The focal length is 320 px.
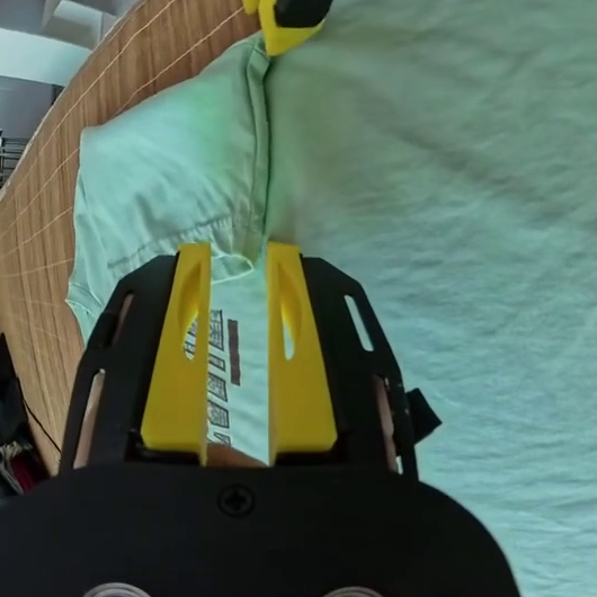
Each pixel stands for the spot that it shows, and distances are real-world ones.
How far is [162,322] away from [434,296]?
131 mm

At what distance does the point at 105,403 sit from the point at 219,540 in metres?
0.041

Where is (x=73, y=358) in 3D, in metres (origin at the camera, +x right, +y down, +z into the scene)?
(-0.387, 0.119, 0.467)

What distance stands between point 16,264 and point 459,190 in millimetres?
1015

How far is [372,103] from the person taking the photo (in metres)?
0.150

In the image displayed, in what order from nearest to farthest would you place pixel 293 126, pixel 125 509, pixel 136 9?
pixel 125 509 → pixel 293 126 → pixel 136 9

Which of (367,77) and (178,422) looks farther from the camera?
(367,77)

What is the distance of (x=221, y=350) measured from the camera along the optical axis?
0.765ft

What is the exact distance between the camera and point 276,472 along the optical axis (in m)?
0.056

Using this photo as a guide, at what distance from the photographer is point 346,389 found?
0.079m

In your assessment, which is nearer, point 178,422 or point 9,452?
point 178,422

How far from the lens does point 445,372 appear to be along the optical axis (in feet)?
0.535

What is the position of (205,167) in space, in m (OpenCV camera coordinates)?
(-0.059, -0.085, 0.189)

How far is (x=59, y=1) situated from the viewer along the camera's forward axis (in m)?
0.879

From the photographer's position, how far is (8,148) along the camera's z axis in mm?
1078

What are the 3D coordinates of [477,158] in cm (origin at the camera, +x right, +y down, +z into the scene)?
(8.8, -6.2, 13.2)

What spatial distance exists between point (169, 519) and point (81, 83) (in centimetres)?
50.1

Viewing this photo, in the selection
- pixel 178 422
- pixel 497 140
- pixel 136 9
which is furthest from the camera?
pixel 136 9

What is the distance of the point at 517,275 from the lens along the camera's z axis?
0.134m

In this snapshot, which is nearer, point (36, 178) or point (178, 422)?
point (178, 422)

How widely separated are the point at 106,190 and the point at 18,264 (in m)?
0.692

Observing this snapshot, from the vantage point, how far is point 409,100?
0.460 ft

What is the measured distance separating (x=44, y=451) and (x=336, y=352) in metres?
1.387
